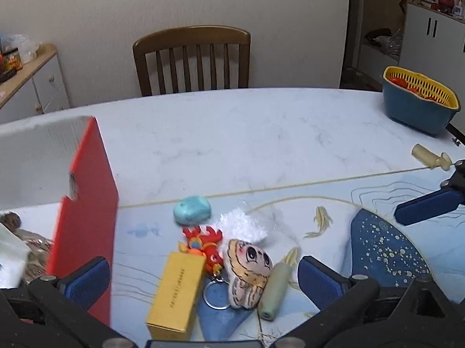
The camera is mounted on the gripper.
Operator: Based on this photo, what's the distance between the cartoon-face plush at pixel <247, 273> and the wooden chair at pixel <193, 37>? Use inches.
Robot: 40.5 in
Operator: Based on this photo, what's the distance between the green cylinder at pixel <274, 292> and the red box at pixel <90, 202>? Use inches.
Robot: 6.7 in
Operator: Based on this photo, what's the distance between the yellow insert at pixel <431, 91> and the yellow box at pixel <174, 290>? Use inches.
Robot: 25.6 in
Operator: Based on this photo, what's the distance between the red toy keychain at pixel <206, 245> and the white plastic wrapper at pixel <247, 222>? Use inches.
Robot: 2.0 in
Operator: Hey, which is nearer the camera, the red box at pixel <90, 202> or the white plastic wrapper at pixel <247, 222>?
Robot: The red box
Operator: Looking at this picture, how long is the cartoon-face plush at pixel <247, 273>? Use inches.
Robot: 2.1 in
